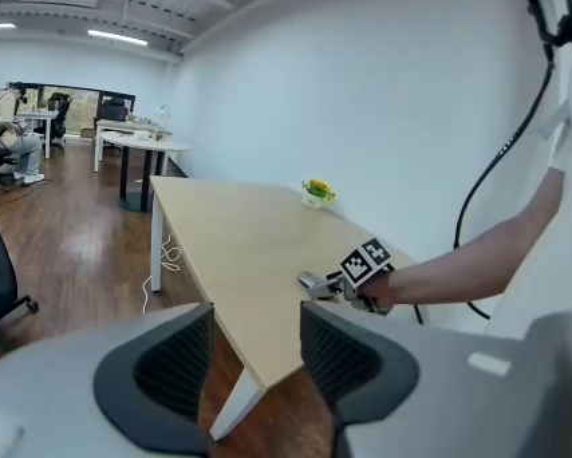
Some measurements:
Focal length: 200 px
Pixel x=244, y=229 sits 0.69 m from the camera.
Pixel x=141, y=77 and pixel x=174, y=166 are 3.63 m apart.
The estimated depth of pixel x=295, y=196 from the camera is 1.38 m.
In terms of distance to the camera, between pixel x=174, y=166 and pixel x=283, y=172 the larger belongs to pixel x=174, y=166.
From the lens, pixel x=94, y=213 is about 1.51 m away.
